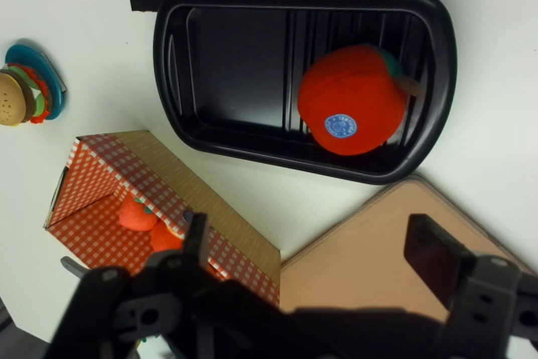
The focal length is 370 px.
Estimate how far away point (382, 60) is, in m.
0.25
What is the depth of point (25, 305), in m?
0.95
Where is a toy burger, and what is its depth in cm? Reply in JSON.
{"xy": [7, 98], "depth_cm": 44.2}
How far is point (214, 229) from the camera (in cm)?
39.4
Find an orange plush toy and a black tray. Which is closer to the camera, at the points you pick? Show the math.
Orange plush toy: at (353, 100), depth: about 24.0 cm
Black tray: at (233, 68), depth: about 35.6 cm
Depths: 24.0 < 35.6
Closer to the camera: orange plush toy
